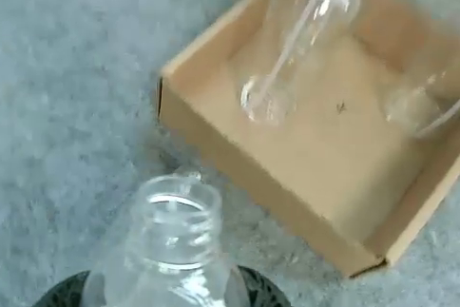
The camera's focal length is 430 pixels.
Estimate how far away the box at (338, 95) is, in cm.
27.3
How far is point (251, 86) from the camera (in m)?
0.283
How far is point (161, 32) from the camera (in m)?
0.295
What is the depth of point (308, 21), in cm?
20.8
